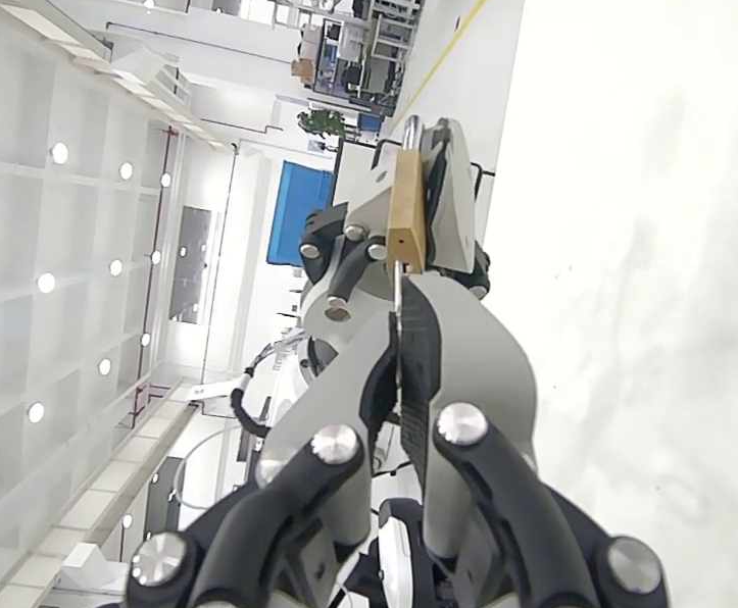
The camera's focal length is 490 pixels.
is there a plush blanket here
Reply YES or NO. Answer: NO
Point to the lock. It may not be in the frame, in which case answer "absent". Answer: (405, 207)
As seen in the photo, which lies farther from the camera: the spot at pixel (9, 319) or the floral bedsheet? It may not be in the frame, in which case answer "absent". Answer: absent
Estimate how far from the lens the spot at pixel (110, 45) is. In meters, please. Number only. Answer: 4.40
